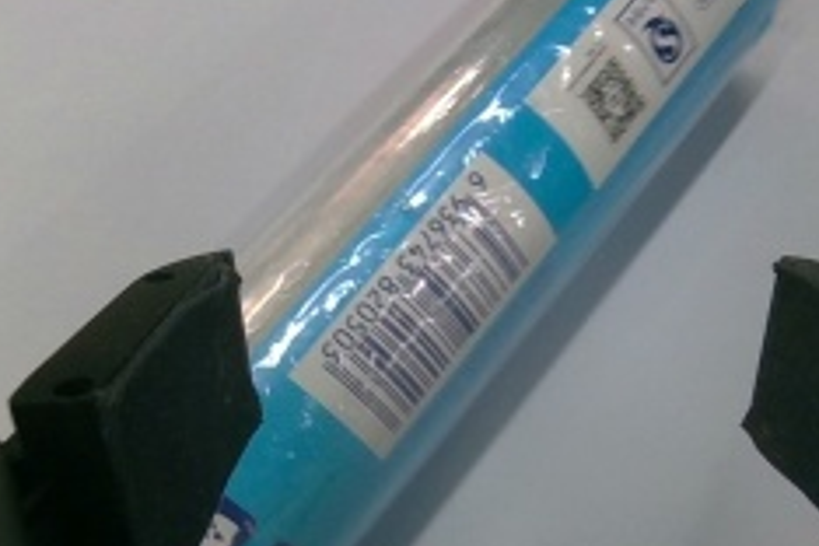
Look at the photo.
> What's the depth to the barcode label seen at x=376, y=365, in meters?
Approx. 0.147 meters
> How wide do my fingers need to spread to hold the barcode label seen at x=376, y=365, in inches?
Approx. 0.9 inches
